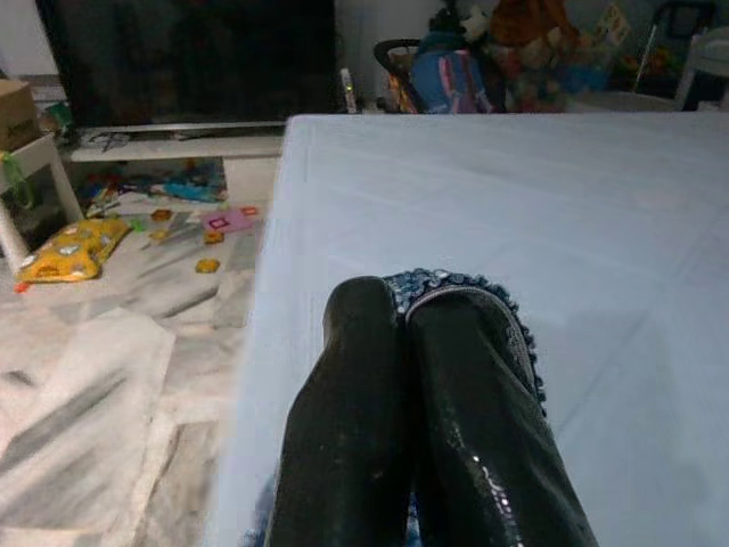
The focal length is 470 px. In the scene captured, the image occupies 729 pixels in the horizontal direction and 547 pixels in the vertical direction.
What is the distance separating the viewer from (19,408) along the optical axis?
3.343 feet

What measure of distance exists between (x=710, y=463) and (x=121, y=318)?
1367mm

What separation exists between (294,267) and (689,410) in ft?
0.794

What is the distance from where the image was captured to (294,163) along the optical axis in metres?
0.521

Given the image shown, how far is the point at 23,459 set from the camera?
3.008 feet

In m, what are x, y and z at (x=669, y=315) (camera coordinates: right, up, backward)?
(0.186, -0.025, -0.281)

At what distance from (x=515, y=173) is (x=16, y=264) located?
1.575 meters

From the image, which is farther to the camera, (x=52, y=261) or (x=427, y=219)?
(x=52, y=261)

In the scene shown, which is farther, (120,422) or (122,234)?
(122,234)

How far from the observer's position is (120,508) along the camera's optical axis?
33.00 inches

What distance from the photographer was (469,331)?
0.247ft

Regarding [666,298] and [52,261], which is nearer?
[666,298]

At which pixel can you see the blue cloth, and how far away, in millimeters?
(428, 279), 95 millimeters

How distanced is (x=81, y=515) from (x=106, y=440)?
0.505 ft

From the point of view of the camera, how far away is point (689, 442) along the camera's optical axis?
0.204m

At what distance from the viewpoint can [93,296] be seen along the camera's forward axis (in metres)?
1.360

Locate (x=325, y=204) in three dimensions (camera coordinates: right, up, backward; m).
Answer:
(-0.038, 0.062, -0.417)

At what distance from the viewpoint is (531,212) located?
39.9 cm
